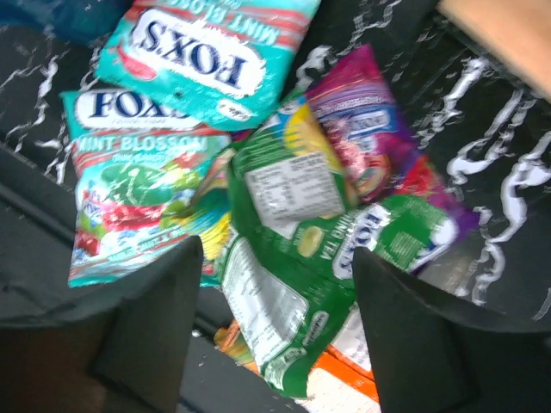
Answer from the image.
Which one is less deep in the scene, the surface at (x=390, y=265) or the purple bag @ (x=370, y=129)?
1. the purple bag @ (x=370, y=129) 2. the surface at (x=390, y=265)
2.
Looking at this photo, is the green bag @ (x=293, y=257) or the surface at (x=160, y=369) farther from where the picture was taken?
1. the green bag @ (x=293, y=257) 2. the surface at (x=160, y=369)
1.
From the camera, how far is the surface at (x=526, y=64)?
1. 22 cm 2. 175 cm 3. 87 cm 4. 43 cm
1.
Of the two, the surface at (x=219, y=98) and the surface at (x=38, y=182), which is closest to the camera?
1. the surface at (x=38, y=182) 2. the surface at (x=219, y=98)
2.
